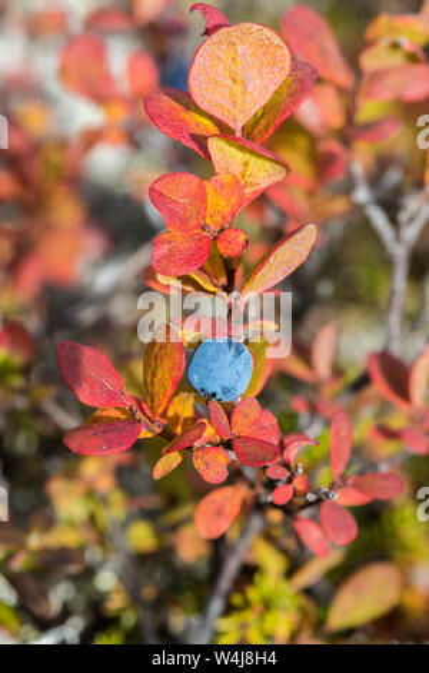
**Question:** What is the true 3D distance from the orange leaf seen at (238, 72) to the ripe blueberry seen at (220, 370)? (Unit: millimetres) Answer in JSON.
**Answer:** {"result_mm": 36}

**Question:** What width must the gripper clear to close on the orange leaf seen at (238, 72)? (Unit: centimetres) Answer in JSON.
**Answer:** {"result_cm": 1.3}

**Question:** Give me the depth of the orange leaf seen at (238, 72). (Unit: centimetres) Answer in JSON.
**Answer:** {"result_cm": 11.0}

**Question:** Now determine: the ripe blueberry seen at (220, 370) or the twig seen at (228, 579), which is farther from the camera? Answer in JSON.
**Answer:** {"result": "twig"}

